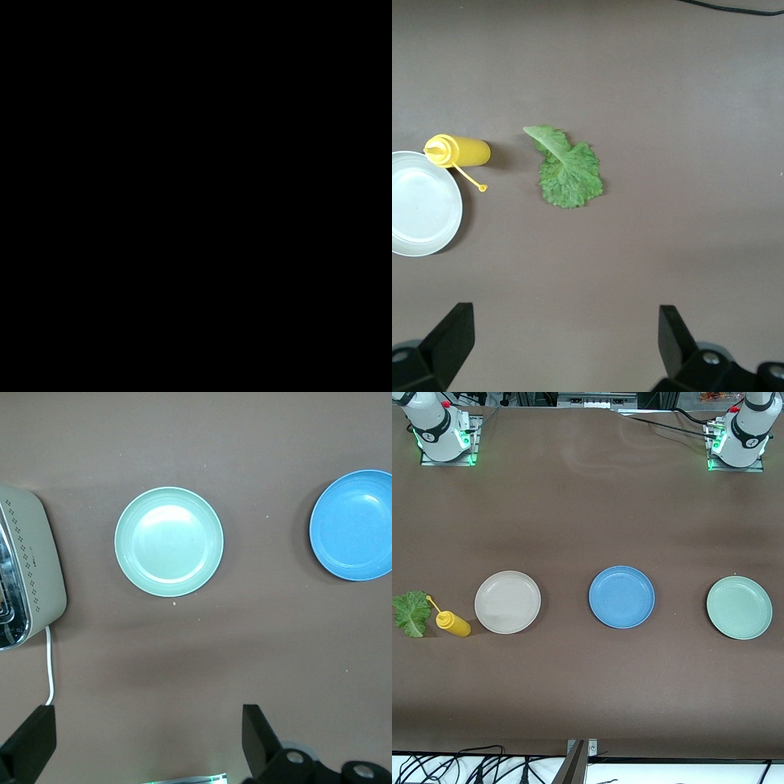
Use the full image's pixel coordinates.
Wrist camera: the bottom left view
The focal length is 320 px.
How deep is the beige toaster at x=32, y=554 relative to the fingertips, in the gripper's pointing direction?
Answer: 0.332 metres.
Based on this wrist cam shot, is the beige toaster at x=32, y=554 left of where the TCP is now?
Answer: Yes.
